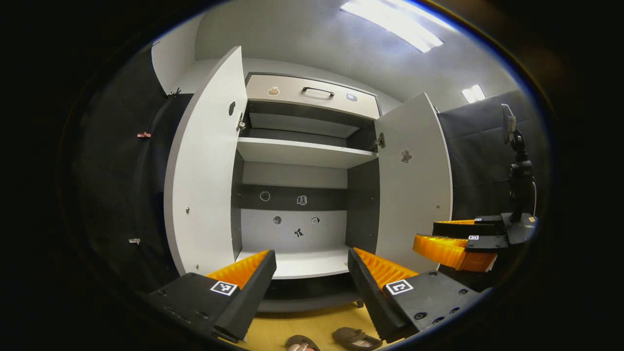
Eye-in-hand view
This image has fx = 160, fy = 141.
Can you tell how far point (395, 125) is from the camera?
40.5 centimeters.

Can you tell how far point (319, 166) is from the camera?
71.3 centimeters.

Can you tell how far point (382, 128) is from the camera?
47.2 centimeters.

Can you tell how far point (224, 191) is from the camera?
32.3 centimeters.

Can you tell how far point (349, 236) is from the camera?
67.3 centimeters.

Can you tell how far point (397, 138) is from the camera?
40.6 centimeters.

